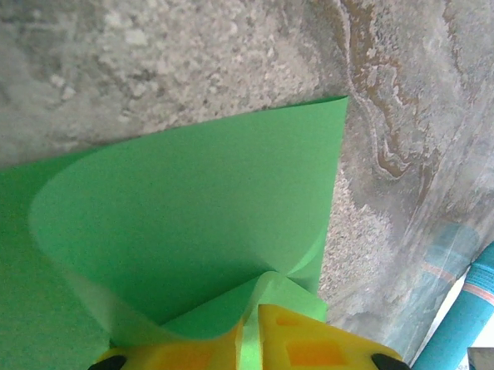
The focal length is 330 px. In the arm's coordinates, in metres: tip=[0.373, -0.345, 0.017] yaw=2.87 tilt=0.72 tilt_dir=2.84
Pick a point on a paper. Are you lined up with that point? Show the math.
Paper: at (195, 208)
Spot straight below the gripper: (242, 319)
Offset right in the picture ≈ -0.014 m
Offset up in the picture ≈ 0.042 m
Picture right, in the arm's axes = (cos(yaw), sin(yaw)) = (cos(2.87), sin(2.87)) = (-0.963, 0.268)
Picture up, in the arm's axes = (-sin(yaw), cos(yaw)) = (-0.268, -0.963)
Move = offset right × picture right + offset up × picture up = -0.014 × (-0.963, 0.268) + 0.042 × (-0.268, -0.963) = (0.002, -0.044) m
New position = tip + move = (0.373, -0.345) + (0.002, -0.044) = (0.375, -0.389) m
Length of the move = √(0.002² + (-0.044)²) = 0.044 m
Lined up (within 0.02 m)? 0.044 ≥ 0.02, so no
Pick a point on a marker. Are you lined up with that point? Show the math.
Marker: at (470, 308)
Spot straight below the gripper: (242, 319)
Offset right in the picture ≈ 0.303 m
Offset up in the picture ≈ -0.186 m (as if seen from straight overhead; perspective puts the point's pixel above the landing spot)
Picture right, in the arm's axes = (cos(yaw), sin(yaw)) = (cos(2.87), sin(2.87)) = (-0.963, 0.268)
Picture up, in the arm's axes = (-sin(yaw), cos(yaw)) = (-0.268, -0.963)
Move = offset right × picture right + offset up × picture up = 0.303 × (-0.963, 0.268) + (-0.186) × (-0.268, -0.963) = (-0.242, 0.260) m
New position = tip + move = (0.373, -0.345) + (-0.242, 0.260) = (0.131, -0.085) m
Length of the move = √((-0.242)² + 0.260²) = 0.355 m
Lined up (within 0.02 m)? 0.355 ≥ 0.02, so no
